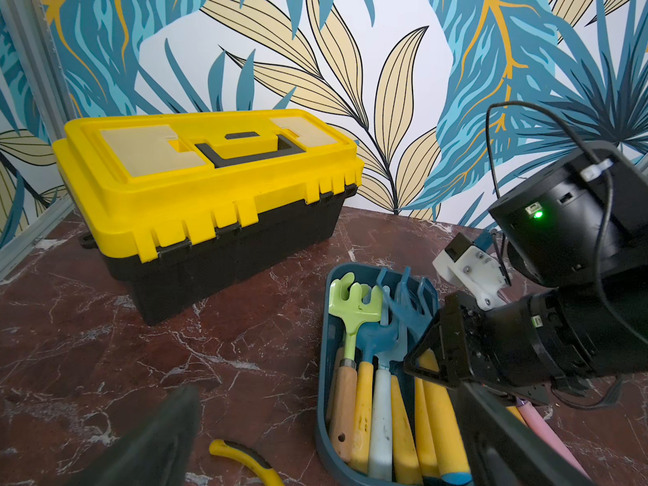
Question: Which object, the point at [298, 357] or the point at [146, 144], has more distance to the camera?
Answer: the point at [298, 357]

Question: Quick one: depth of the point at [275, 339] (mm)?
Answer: 359 mm

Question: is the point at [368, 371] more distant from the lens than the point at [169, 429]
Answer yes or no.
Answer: yes

